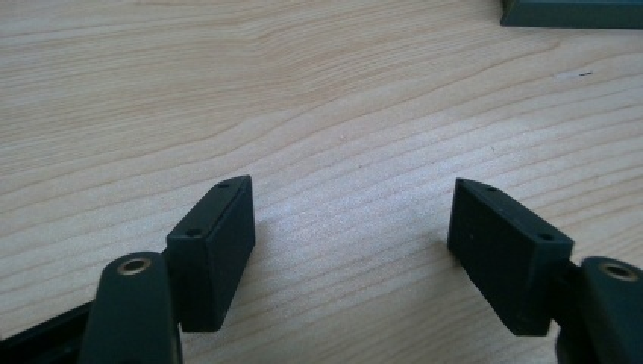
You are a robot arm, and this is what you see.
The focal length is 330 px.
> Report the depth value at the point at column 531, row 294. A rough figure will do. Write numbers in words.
Seven centimetres.
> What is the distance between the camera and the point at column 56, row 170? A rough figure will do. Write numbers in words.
Twelve centimetres.
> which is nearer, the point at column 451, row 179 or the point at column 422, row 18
The point at column 451, row 179.
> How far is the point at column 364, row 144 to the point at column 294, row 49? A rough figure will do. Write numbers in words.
Six centimetres.
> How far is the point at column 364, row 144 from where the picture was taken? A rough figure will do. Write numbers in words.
Thirteen centimetres.
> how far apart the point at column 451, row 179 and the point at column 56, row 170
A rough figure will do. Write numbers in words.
Fifteen centimetres.
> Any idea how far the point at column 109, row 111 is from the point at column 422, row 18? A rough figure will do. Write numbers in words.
Fifteen centimetres.
